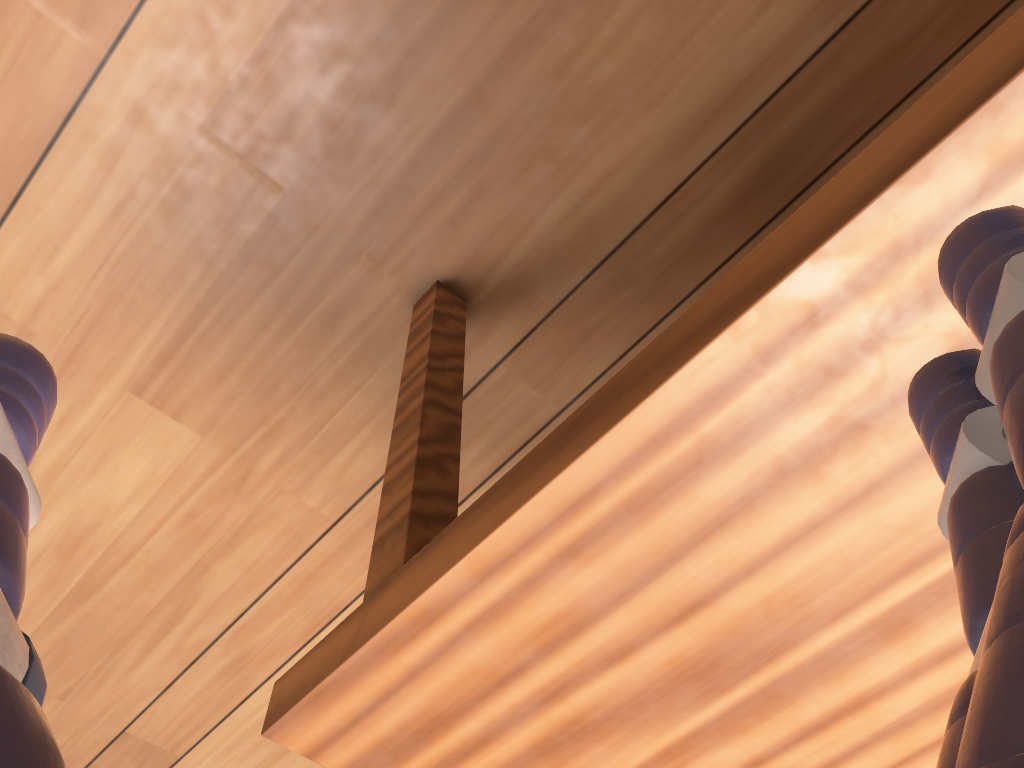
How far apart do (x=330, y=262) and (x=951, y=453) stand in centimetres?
121.6

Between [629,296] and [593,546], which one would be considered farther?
[629,296]

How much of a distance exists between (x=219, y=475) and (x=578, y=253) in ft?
2.401

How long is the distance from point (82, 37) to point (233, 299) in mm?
400

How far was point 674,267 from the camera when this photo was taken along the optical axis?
1.290 metres

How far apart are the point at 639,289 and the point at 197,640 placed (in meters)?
1.110

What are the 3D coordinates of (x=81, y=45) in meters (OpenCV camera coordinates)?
(-0.566, -0.445, 1.106)

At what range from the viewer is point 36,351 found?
4.99 inches

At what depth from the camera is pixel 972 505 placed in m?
0.103

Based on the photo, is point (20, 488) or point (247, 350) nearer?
point (20, 488)

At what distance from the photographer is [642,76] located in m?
1.146

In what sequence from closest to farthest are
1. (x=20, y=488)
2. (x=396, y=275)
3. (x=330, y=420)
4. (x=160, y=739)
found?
(x=20, y=488)
(x=396, y=275)
(x=330, y=420)
(x=160, y=739)

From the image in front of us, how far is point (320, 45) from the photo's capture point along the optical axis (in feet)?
3.656

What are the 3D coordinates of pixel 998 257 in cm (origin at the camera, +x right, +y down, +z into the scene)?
(6.3, -1.6, 10.9)

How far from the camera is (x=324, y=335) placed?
1332mm

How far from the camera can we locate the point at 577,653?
1.952 ft

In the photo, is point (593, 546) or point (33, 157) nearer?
point (593, 546)

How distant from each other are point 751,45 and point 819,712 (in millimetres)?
864

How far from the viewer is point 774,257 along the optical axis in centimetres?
47.2

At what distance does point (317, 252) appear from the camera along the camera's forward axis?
1.261m

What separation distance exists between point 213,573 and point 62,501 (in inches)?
11.49

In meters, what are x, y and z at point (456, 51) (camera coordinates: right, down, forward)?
(-0.074, -0.444, 1.123)

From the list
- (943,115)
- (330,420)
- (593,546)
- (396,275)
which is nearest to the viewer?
(943,115)
